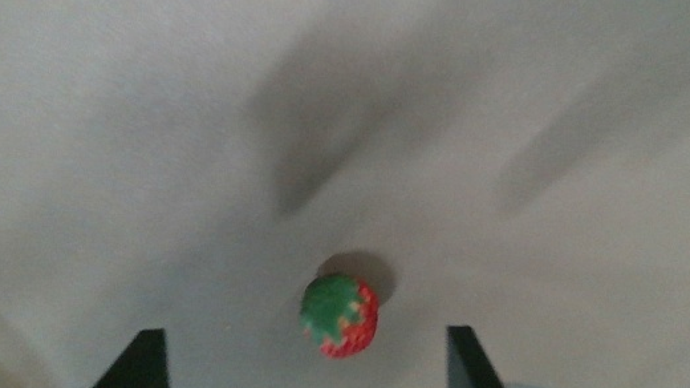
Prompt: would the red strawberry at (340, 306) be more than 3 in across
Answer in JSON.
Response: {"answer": false}

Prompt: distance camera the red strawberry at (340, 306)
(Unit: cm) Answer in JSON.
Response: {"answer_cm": 19.7}

